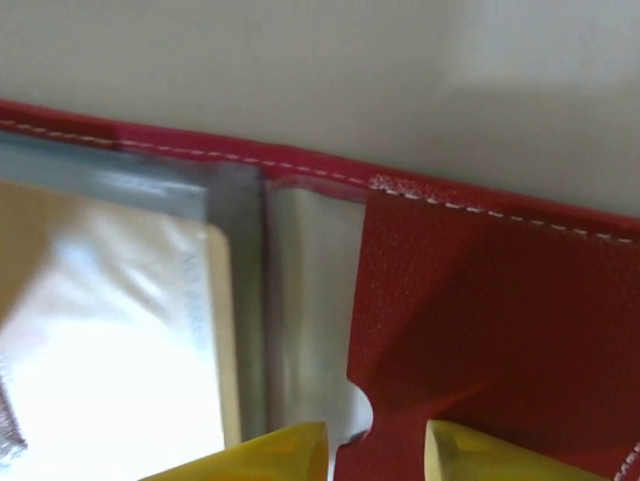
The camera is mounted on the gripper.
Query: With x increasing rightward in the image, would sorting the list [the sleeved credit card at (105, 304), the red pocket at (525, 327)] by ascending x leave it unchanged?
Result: yes
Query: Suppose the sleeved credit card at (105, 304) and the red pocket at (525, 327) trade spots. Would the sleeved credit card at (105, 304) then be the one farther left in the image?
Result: no
